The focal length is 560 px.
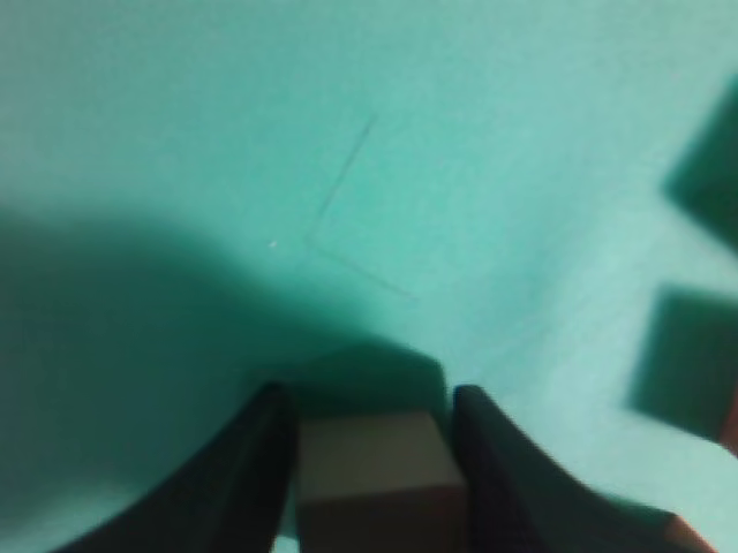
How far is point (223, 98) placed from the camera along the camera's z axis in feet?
0.370

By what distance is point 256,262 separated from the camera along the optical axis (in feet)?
0.388

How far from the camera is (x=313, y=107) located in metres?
0.114

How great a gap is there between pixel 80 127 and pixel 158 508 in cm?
7.5

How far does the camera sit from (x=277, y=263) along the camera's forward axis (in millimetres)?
119

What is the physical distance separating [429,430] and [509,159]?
5.8 centimetres

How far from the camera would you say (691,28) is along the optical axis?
0.118 m

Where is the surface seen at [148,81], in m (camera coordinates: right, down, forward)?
(-0.044, -0.034, 0.111)

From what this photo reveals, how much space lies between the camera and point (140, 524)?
0.069 m

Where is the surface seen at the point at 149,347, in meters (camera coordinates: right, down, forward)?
(-0.047, 0.019, 0.119)

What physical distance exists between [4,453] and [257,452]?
7.0cm

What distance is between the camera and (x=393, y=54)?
0.374 ft

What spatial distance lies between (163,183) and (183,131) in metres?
0.011

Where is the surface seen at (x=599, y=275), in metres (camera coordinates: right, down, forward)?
(0.050, 0.004, 0.125)

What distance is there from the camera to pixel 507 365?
127 millimetres

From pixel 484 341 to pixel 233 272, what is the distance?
0.185 ft

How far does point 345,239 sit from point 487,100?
0.041 metres

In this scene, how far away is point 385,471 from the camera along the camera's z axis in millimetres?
98
